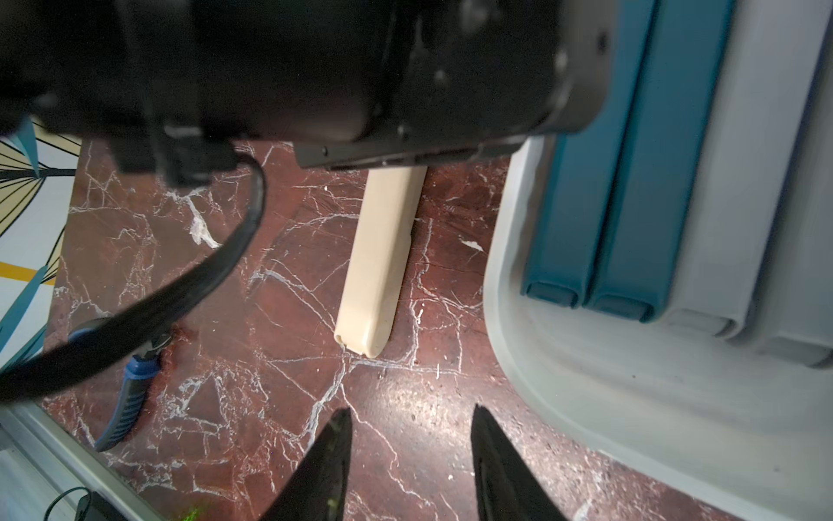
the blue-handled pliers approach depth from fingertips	5.2 inches
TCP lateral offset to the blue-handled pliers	left by 9.6 inches
